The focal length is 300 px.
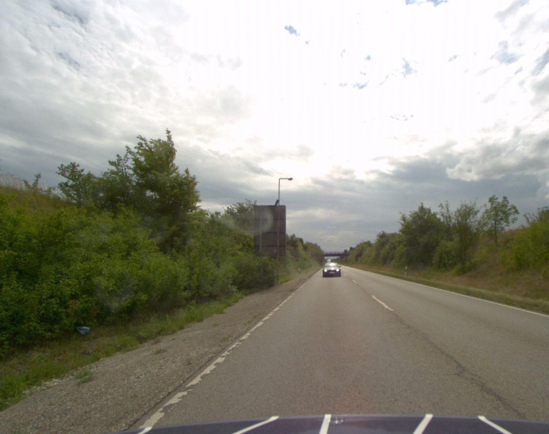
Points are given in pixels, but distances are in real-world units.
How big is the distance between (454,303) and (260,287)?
12585 millimetres

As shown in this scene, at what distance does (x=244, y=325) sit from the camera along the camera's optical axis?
27.2ft

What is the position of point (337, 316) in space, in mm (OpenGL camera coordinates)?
(1896, -2928, -8359)

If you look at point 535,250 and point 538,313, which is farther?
point 535,250

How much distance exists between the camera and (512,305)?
886 centimetres

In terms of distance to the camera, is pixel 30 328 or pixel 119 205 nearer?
pixel 30 328

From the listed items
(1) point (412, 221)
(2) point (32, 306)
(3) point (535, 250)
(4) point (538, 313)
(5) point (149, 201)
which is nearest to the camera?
(2) point (32, 306)

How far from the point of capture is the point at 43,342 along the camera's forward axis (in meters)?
6.39

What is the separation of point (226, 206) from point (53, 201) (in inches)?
875

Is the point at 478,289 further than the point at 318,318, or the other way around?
the point at 478,289

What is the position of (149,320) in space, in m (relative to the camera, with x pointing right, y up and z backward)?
(-3.69, -3.19, -9.55)

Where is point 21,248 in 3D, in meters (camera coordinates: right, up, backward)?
(-5.26, -0.75, -7.44)

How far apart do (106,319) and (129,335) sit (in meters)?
0.66

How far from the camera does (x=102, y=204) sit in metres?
17.8

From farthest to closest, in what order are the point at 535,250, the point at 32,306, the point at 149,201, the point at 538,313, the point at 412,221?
the point at 412,221
the point at 149,201
the point at 535,250
the point at 538,313
the point at 32,306

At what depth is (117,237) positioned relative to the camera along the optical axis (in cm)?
1068

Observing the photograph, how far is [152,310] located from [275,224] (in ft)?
45.4

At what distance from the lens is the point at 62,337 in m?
6.86

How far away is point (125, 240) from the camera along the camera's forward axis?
453 inches

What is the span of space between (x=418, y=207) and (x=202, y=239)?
1007 inches

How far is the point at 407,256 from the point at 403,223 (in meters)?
6.54

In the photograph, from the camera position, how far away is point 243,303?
47.9ft

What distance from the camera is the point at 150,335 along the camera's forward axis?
8.08m
